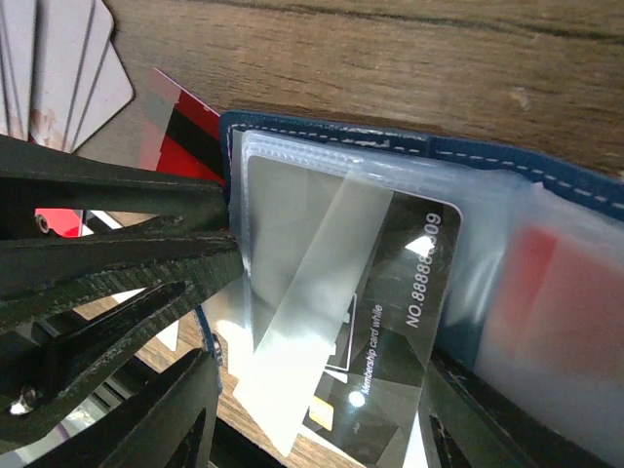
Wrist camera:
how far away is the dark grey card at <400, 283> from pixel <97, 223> 0.149 meters
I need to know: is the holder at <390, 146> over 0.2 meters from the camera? No
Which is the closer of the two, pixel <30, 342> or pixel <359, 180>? Pixel <359, 180>
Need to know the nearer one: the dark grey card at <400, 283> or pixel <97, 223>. The dark grey card at <400, 283>
